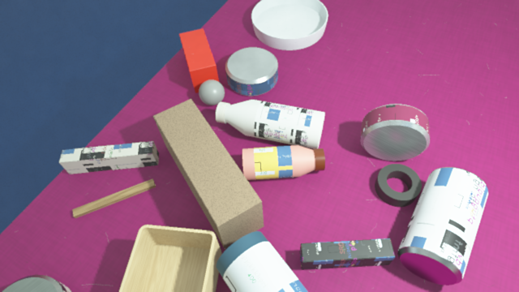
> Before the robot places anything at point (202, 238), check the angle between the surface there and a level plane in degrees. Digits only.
90
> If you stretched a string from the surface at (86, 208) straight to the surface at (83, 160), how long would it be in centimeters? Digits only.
6.5
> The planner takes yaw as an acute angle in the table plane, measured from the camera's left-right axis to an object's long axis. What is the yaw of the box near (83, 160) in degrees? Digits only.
5
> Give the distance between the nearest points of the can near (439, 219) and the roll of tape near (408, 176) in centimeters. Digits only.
0.4
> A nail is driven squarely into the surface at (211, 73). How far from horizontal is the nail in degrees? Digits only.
0
